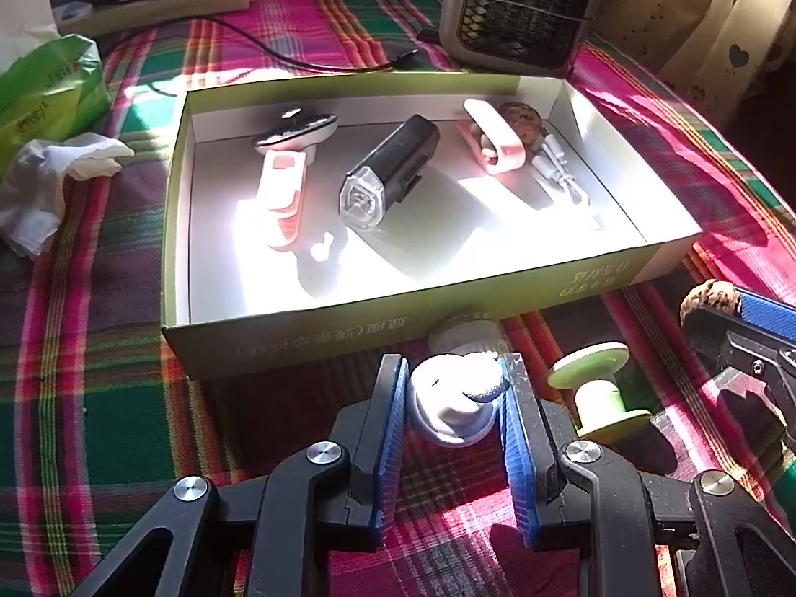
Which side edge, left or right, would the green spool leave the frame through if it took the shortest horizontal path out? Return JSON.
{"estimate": "right"}

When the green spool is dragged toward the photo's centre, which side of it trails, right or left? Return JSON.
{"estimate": "right"}

